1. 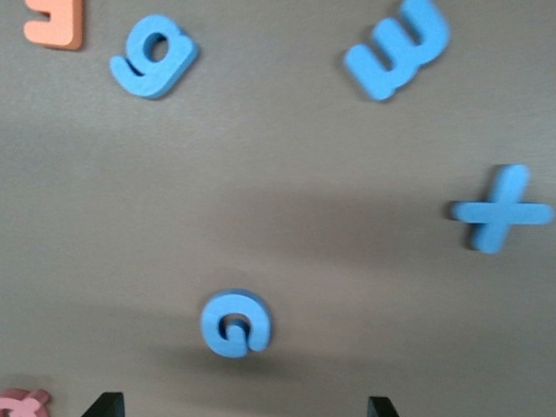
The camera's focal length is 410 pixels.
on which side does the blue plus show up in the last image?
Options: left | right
right
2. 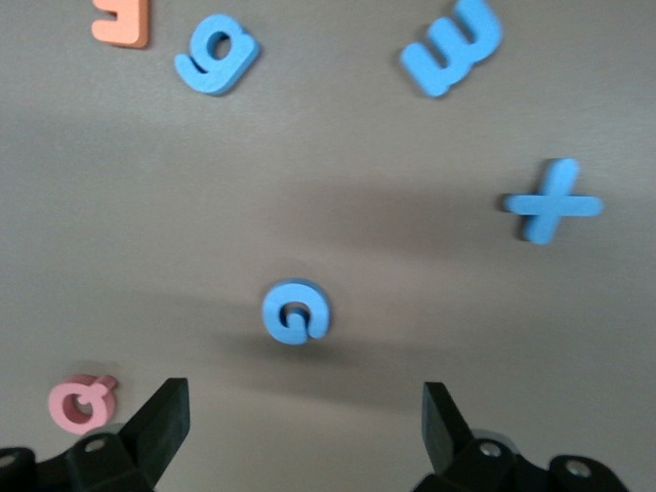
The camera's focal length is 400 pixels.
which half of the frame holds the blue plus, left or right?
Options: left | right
right
